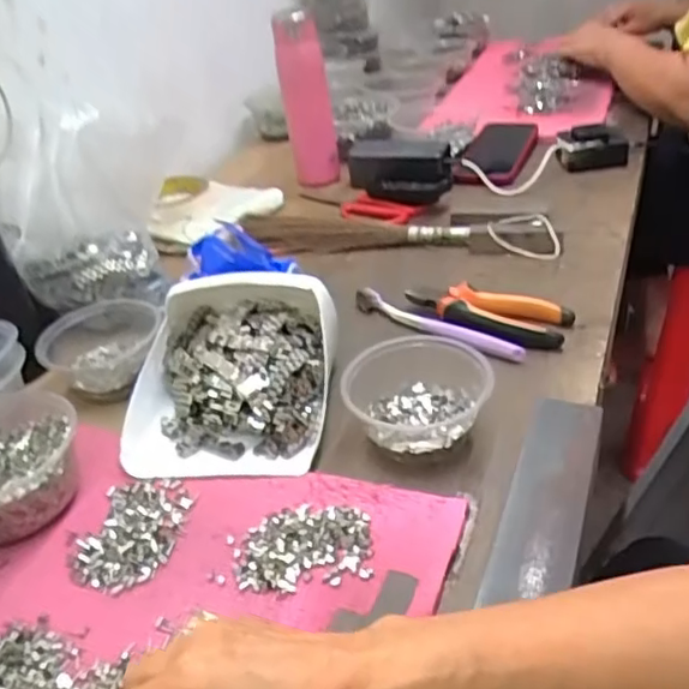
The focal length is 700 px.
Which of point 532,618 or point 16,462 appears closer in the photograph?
point 532,618

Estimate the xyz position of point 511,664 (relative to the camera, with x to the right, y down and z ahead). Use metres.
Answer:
(0.071, 0.136, 0.299)

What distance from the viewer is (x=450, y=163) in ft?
3.059

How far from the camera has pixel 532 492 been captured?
461mm

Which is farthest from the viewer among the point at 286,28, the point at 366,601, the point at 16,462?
the point at 286,28

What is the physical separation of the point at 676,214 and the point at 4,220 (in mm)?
956

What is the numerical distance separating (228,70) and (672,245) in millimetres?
754

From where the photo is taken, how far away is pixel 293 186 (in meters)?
0.987

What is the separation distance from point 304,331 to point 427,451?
156 millimetres

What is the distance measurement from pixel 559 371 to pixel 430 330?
0.400ft

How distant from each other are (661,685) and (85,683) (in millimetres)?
291

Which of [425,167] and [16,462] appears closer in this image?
[16,462]

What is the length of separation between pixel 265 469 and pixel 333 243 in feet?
1.159

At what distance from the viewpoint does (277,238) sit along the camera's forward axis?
2.677 feet

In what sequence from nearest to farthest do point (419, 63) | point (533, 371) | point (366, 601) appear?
point (366, 601), point (533, 371), point (419, 63)

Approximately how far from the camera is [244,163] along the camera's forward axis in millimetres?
1098

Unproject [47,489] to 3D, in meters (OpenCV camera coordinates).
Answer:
(-0.197, 0.096, 0.469)

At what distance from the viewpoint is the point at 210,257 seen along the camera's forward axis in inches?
26.79

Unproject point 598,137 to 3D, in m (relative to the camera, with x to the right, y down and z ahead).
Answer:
(0.320, -0.261, 0.884)

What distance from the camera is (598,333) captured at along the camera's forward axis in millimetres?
611

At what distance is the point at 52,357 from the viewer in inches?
27.39

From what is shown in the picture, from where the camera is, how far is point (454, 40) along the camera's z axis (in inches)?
55.22

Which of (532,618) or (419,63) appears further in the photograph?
(419,63)
